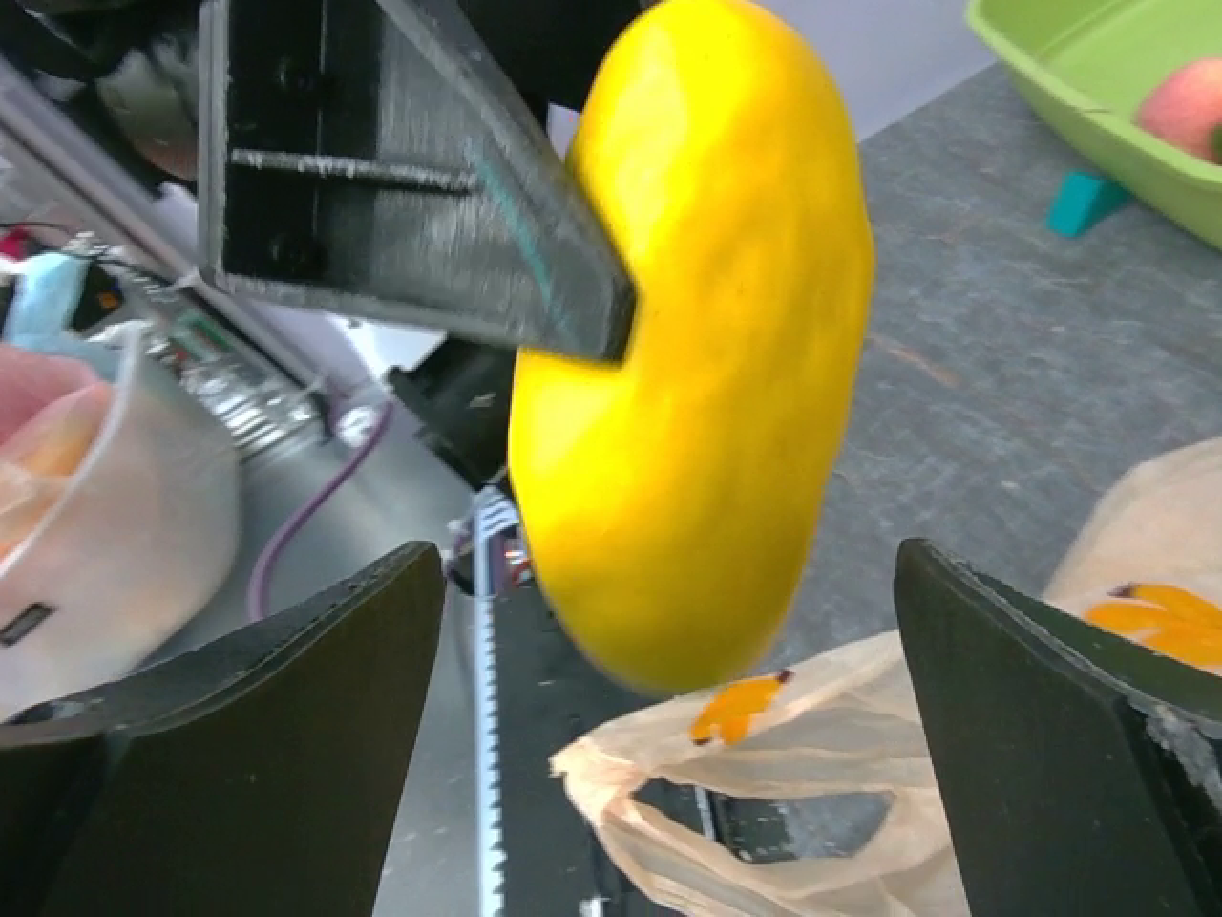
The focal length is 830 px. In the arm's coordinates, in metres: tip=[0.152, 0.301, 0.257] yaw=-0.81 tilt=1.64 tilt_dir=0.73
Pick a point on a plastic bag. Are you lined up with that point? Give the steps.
Plastic bag: pixel (806, 734)
Spot straight below the gripper: (669, 556)
Gap right in the image ≈ -0.028 m, ignoring height (the point only appears right of the landing spot because of the viewpoint)
Gap up in the image ≈ 0.040 m, ignoring height (the point only appears below the landing spot because of the viewpoint)
Image right, in the arm's axes = (cos(yaw), sin(yaw)) = (cos(-0.81), sin(-0.81)) = (0.689, -0.724)
Image up, in the arm's axes = (-sin(yaw), cos(yaw)) = (0.724, 0.689)
Move = gap right · image right + gap up · image up = -0.028 · (0.689, -0.724) + 0.040 · (0.724, 0.689) = (0.010, 0.048) m
Target = tip + move = (0.152, 0.301) + (0.010, 0.048) = (0.162, 0.349) m
Length of the move = √(0.010² + 0.048²) = 0.049 m
Lined up (within 0.02 m)? 0.049 ≥ 0.02, so no
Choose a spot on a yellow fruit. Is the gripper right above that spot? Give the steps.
Yellow fruit: pixel (676, 444)
Spot straight below the gripper: (669, 556)
Gap right in the image ≈ 0.015 m
Gap up in the image ≈ -0.003 m
Image right, in the arm's axes = (cos(yaw), sin(yaw)) = (cos(-0.81), sin(-0.81)) = (0.689, -0.724)
Image up, in the arm's axes = (-sin(yaw), cos(yaw)) = (0.724, 0.689)
Move = gap right · image right + gap up · image up = 0.015 · (0.689, -0.724) + (-0.003) · (0.724, 0.689) = (0.008, -0.013) m
Target = tip + move = (0.152, 0.301) + (0.008, -0.013) = (0.160, 0.288) m
Length of the move = √(0.008² + (-0.013)²) = 0.015 m
Lined up (within 0.02 m)? 0.015 < 0.02, so yes
